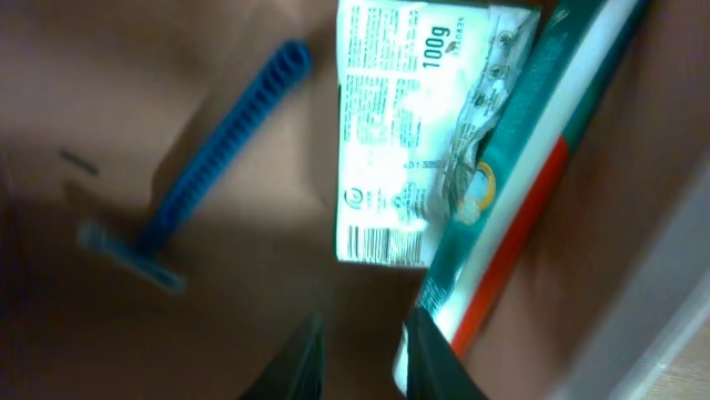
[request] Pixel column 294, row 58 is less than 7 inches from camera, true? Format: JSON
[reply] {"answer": true}
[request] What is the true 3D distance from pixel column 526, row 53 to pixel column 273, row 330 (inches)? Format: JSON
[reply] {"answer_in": 6.2}
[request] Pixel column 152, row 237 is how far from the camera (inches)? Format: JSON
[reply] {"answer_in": 6.2}
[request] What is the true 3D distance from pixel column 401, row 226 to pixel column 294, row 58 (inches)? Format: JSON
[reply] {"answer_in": 2.7}
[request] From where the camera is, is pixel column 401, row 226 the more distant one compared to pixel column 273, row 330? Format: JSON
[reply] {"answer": false}
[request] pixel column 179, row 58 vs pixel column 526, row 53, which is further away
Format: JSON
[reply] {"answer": "pixel column 179, row 58"}
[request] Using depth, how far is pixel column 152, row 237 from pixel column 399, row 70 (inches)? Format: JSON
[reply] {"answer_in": 5.0}
